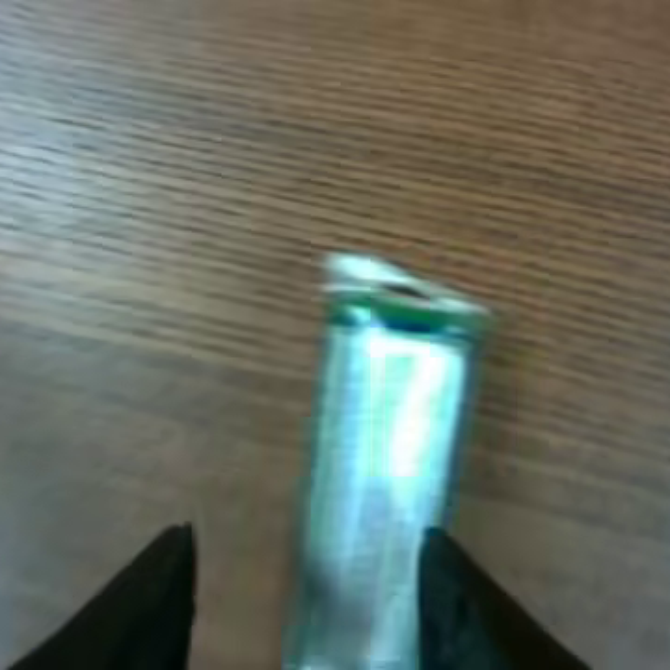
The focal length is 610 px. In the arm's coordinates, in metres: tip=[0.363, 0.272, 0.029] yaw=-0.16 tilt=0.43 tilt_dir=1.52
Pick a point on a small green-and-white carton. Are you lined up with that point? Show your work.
Small green-and-white carton: at (389, 468)
Spot straight below the gripper: (314, 492)
Offset right in the image ≈ 0.015 m
Offset up in the image ≈ 0.010 m
Image right, in the arm's axes = (cos(yaw), sin(yaw)) = (cos(-0.16), sin(-0.16)) = (0.987, -0.159)
Image up, in the arm's axes = (-sin(yaw), cos(yaw)) = (0.159, 0.987)
Move = offset right × image right + offset up × image up = 0.015 × (0.987, -0.159) + 0.010 × (0.159, 0.987) = (0.016, 0.007) m
Target = tip + move = (0.363, 0.272) + (0.016, 0.007) = (0.379, 0.279) m
Length of the move = √(0.016² + 0.007²) = 0.017 m
Lined up (within 0.02 m)? 0.017 < 0.02, so yes
